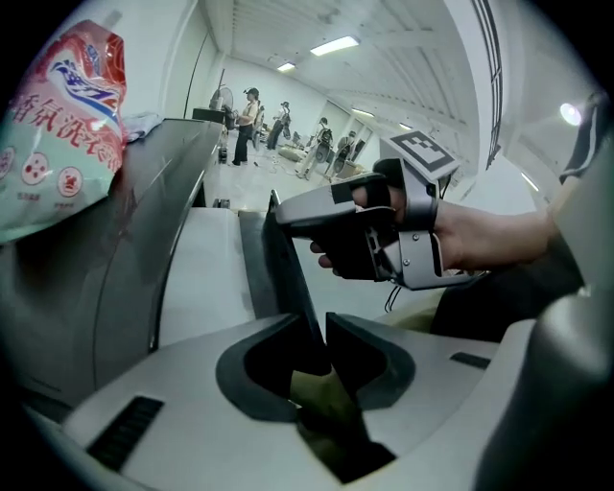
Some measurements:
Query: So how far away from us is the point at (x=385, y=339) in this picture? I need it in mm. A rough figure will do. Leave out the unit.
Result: 58
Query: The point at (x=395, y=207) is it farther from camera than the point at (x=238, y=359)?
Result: yes
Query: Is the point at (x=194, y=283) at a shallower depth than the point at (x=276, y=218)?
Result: yes
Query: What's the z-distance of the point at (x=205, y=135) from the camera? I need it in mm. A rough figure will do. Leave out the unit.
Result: 220
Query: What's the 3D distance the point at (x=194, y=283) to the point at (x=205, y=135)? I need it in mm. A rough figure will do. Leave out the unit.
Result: 312
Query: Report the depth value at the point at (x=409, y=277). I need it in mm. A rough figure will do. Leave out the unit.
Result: 102
